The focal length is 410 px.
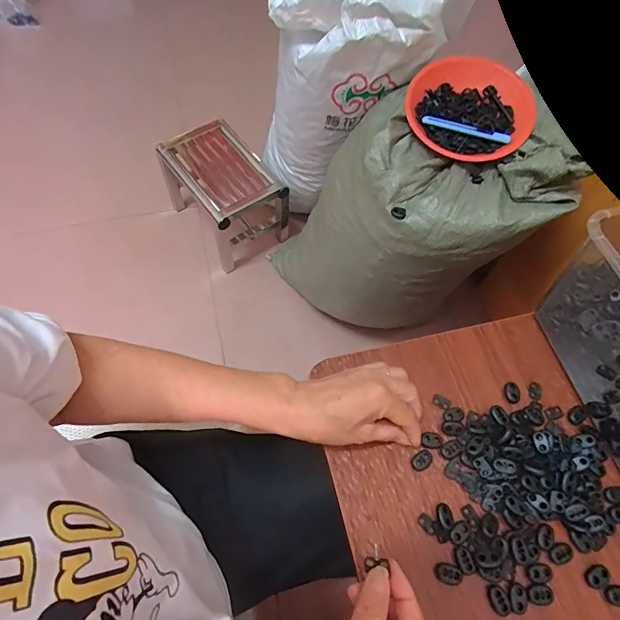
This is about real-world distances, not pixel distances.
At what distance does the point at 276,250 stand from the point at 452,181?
0.609 metres

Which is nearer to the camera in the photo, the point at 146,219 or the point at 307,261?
the point at 307,261

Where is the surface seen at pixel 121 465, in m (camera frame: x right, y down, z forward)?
(-0.186, 0.153, 0.407)

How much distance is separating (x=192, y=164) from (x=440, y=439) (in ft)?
3.306

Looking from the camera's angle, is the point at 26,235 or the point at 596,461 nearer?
the point at 596,461

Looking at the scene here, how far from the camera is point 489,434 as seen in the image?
402mm

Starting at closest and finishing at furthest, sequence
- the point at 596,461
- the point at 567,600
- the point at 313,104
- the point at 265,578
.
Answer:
the point at 567,600 < the point at 596,461 < the point at 265,578 < the point at 313,104

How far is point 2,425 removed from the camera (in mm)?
239

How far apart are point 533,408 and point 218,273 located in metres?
0.835

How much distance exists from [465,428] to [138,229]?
1.140m

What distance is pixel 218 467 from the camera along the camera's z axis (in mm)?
419

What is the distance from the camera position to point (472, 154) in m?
0.635

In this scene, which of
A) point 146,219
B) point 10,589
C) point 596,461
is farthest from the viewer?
point 146,219

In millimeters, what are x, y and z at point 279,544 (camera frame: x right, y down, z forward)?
(-33, 254, 449)

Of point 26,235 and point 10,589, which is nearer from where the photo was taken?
point 10,589

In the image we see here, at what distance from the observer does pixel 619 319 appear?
0.412m

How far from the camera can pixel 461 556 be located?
14.22 inches

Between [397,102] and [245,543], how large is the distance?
2.219ft

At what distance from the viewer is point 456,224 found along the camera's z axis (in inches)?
23.85

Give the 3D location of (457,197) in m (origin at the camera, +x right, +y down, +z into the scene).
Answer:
(0.220, -0.168, 0.616)

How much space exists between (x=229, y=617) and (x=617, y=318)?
0.464m

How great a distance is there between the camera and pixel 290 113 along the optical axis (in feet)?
2.754

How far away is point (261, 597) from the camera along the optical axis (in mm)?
461
